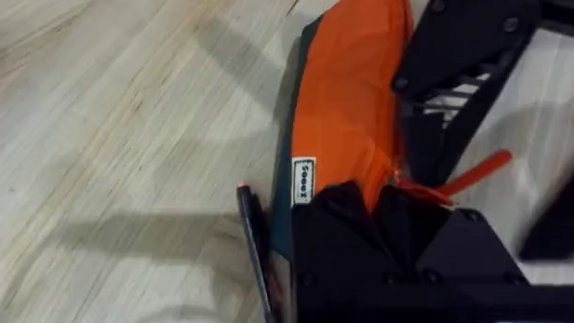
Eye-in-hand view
<question>the camera and the spot at x=300, y=72 more than 200 millimeters apart?</question>
<answer>yep</answer>
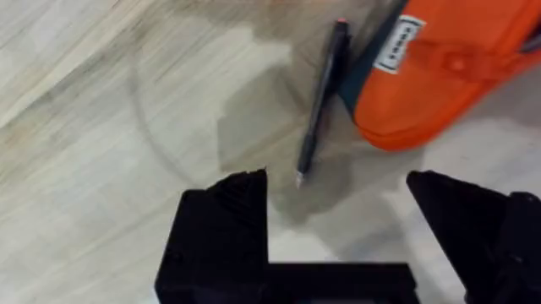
<question>the camera and the spot at x=301, y=81 more than 100 millimeters apart?</question>
<answer>yep</answer>
